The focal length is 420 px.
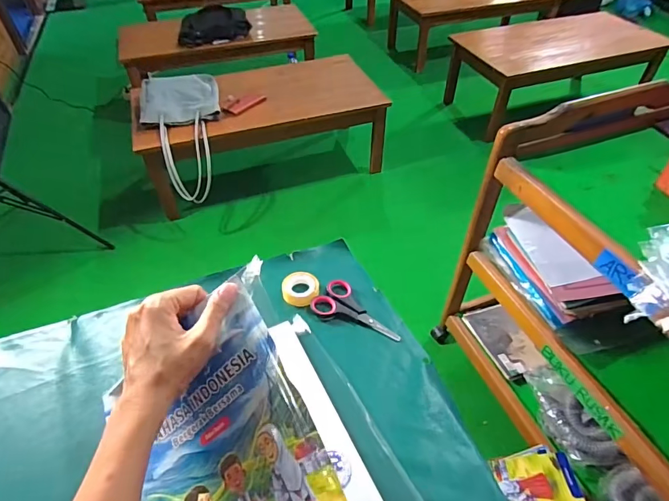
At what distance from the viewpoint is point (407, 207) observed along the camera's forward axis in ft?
5.984

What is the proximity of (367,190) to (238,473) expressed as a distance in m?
1.564

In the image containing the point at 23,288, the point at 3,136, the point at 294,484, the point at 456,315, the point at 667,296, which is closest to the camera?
the point at 294,484

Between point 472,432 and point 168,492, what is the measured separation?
1.066m

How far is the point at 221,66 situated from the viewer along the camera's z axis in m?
2.005

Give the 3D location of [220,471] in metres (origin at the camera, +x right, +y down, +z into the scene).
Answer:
(-0.098, 0.191, 0.363)

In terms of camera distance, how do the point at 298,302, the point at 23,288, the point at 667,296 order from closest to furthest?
the point at 298,302
the point at 667,296
the point at 23,288

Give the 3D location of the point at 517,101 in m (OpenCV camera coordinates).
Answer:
(1.060, -0.865, 2.446)

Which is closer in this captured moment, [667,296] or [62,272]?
[667,296]

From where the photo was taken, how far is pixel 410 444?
411 mm

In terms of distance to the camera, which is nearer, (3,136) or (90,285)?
(90,285)

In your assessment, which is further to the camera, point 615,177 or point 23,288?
point 23,288

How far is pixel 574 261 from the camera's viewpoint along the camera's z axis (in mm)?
859

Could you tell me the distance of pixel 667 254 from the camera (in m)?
0.611

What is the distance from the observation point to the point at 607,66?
1991 mm

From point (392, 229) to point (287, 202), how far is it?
0.481 m

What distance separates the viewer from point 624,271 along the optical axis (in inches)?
25.17

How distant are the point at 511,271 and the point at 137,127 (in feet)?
4.463

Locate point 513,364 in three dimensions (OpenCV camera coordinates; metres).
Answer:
(0.476, 0.302, 1.119)

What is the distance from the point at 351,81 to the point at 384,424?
1574 mm

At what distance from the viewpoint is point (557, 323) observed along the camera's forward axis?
33.69 inches

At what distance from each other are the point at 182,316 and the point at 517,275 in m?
0.773

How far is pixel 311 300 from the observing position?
0.519 m
